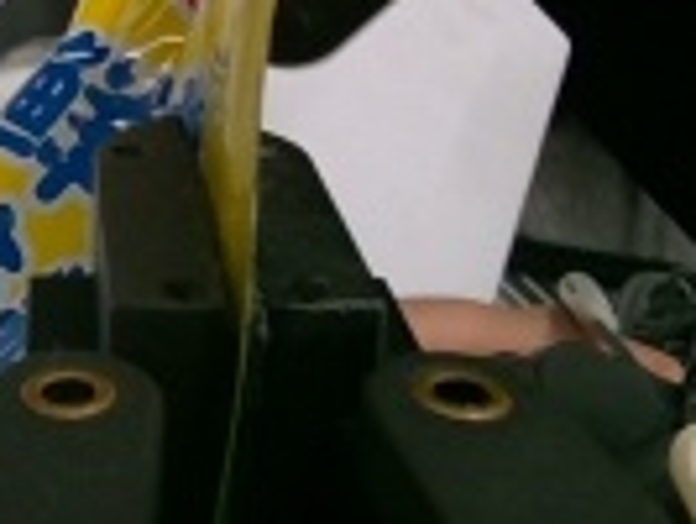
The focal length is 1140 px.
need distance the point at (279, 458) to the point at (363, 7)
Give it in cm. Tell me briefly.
distance from the point at (279, 458) to the point at (363, 7) is roughly 20.5 centimetres
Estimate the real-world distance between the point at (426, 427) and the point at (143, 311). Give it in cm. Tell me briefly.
Between the point at (426, 427) and the point at (143, 311), the distance is 2.2 centimetres.
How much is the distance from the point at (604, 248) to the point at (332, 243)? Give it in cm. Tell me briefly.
From the point at (604, 248) to the point at (332, 243) it is 166.7 centimetres.
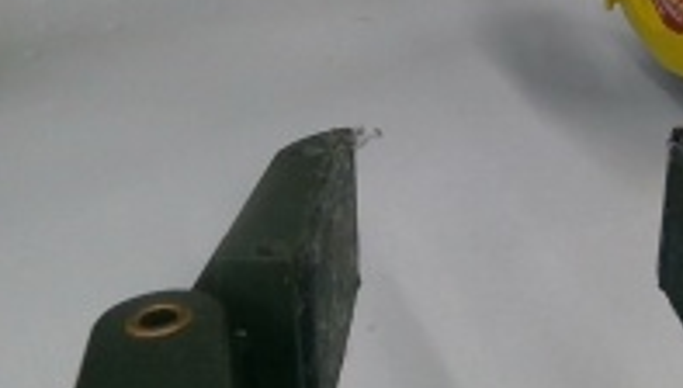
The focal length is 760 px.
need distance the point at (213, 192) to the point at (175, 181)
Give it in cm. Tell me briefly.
distance from the point at (213, 192) to the point at (175, 181) is roughly 1.1 centimetres
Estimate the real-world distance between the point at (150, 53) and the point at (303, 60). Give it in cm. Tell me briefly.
Between the point at (150, 53) and the point at (303, 60), the distance is 4.8 centimetres.
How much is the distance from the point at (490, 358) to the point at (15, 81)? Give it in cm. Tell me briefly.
From the point at (490, 358) to the point at (15, 81) it is 16.5 centimetres.
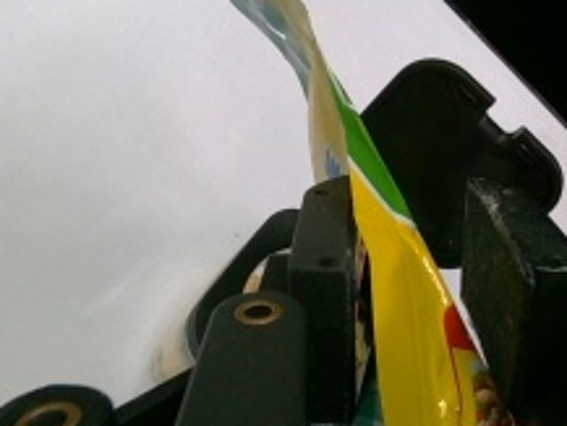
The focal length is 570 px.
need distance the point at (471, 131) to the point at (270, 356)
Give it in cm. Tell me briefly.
distance from the point at (471, 131) to the point at (270, 356) is roughly 14.9 centimetres
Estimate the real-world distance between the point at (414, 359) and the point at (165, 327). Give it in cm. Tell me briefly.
Between the point at (414, 359) and the point at (165, 327), the distance is 20.6 centimetres.
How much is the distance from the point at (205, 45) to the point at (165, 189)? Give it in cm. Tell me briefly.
From the point at (205, 45) to the point at (165, 189) it is 10.0 centimetres.
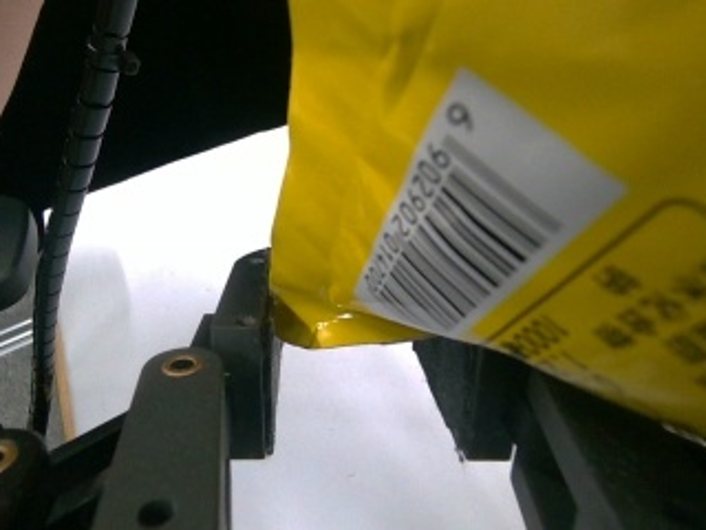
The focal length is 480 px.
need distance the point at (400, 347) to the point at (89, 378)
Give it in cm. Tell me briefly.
distance from the point at (400, 347) to the point at (89, 378) is roughly 16.6 centimetres
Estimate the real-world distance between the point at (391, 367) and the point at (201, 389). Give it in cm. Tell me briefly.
Between the point at (391, 367) and the point at (201, 389), the distance is 18.6 centimetres.
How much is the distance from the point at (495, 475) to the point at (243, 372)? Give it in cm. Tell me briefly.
From the point at (495, 475) to the point at (243, 372) it is 16.5 centimetres.
